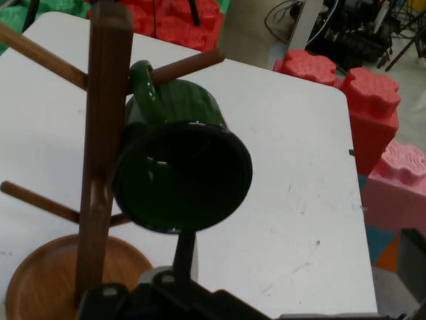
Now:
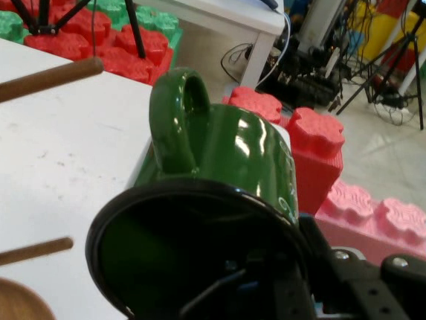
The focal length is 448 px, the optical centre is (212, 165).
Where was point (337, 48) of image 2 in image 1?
[387, 1]
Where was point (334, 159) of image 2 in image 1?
[389, 119]
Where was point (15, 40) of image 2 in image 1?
[77, 14]
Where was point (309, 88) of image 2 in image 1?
[358, 45]
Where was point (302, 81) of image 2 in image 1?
[351, 37]
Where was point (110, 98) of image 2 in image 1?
hidden
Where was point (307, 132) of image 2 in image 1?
[362, 92]
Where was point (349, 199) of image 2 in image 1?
[403, 159]
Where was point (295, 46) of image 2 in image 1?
[342, 1]
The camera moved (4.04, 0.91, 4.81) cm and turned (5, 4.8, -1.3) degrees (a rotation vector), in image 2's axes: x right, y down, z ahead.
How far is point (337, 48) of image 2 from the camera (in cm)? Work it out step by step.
Same point in image 1: (387, 1)
Lens distortion: small
Corrected for the turn = (387, 1) rotated by (-5, -4.8, 1.3) degrees = (344, 51)
Shift in x = 344 − 337 = 7 px, too small to triangulate
Estimated depth ≈ 211.8 cm
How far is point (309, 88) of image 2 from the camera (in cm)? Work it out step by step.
Same point in image 1: (358, 45)
Lens distortion: small
Corrected for the turn = (358, 45) rotated by (-5, -4.8, 1.3) degrees = (317, 91)
Shift in x = 317 − 309 = 8 px, too small to triangulate
Estimated depth ≈ 212.6 cm
